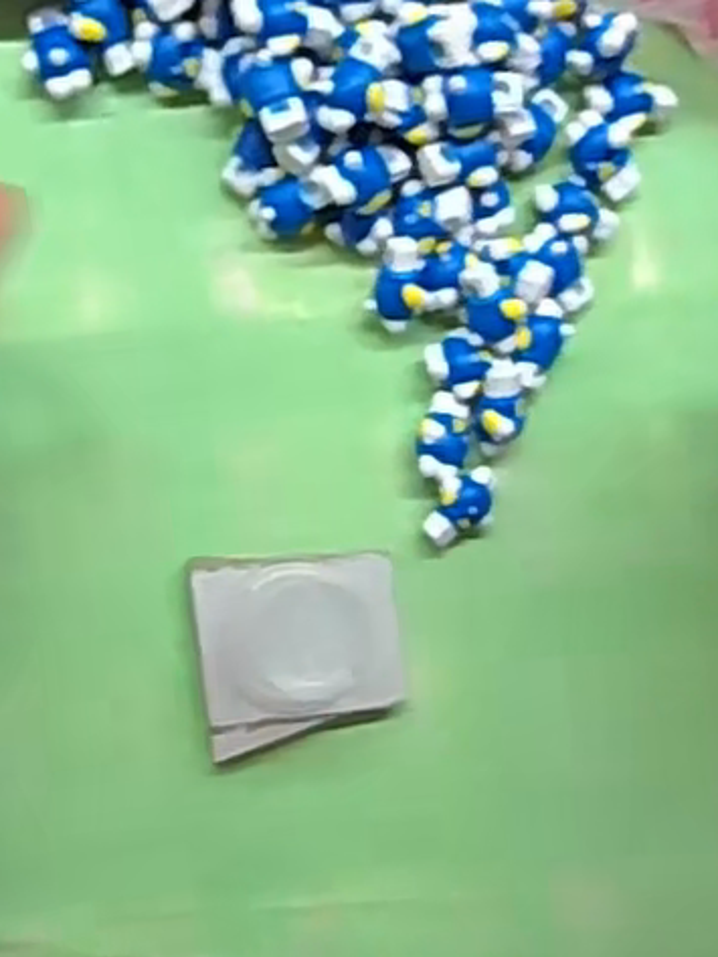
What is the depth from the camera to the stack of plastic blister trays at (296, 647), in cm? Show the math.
Edge pixels: (197, 661), (404, 661)
True size across the line of sight: about 5.2 cm
Size in the image = 404 - 197 = 207 px
Focal length: about 1240 px
Depth = focal length * true size / size in the image = 1240 * 5.2 / 207 = 31.1 cm
